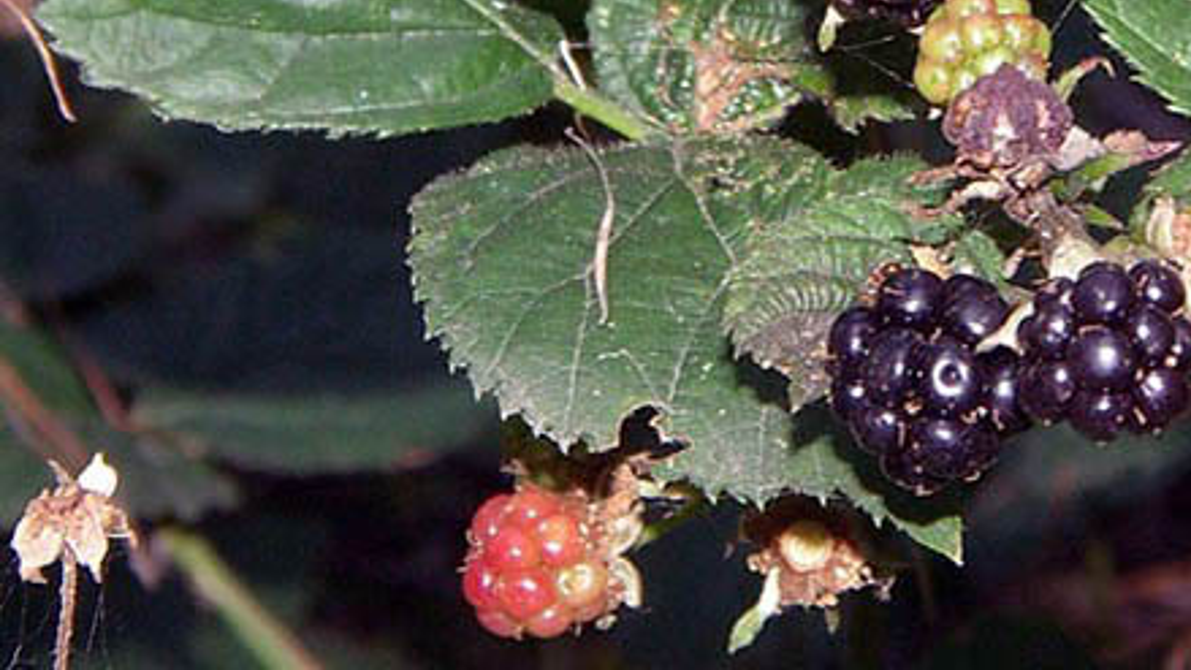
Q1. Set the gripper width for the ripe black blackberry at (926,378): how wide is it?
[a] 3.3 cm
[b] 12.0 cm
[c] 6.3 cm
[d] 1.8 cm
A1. d

